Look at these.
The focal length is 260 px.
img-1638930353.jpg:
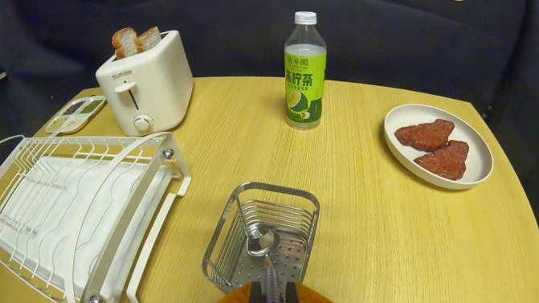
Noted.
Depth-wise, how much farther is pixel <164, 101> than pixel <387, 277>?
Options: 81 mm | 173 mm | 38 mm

173 mm

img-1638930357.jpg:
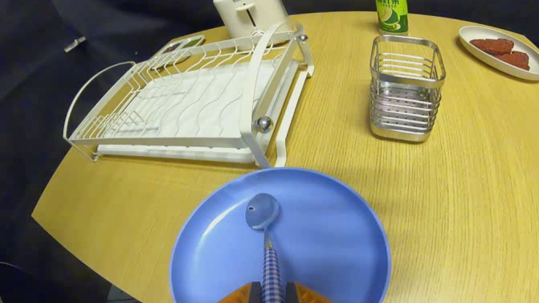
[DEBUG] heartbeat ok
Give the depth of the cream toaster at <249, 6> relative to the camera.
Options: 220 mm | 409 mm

409 mm

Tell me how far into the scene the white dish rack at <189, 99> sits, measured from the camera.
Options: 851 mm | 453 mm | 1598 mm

453 mm

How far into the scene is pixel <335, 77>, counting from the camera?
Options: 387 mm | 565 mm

387 mm

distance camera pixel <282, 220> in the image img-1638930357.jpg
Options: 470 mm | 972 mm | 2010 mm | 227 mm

227 mm

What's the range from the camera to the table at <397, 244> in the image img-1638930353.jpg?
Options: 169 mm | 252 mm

252 mm

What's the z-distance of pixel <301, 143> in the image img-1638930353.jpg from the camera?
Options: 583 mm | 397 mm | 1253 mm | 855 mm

397 mm

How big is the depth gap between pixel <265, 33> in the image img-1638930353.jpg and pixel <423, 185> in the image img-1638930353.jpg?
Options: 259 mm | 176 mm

259 mm

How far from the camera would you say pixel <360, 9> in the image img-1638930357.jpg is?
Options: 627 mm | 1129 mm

627 mm

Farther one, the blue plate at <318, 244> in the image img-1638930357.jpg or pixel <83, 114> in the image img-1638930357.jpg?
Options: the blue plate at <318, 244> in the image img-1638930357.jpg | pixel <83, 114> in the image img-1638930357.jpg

pixel <83, 114> in the image img-1638930357.jpg

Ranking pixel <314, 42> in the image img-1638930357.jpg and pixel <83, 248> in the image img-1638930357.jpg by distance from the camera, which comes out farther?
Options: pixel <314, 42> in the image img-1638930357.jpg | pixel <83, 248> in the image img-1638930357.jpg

pixel <314, 42> in the image img-1638930357.jpg

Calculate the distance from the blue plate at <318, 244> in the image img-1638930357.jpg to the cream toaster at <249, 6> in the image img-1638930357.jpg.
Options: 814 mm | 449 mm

449 mm

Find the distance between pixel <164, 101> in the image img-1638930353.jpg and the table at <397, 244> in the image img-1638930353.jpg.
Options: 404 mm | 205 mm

404 mm

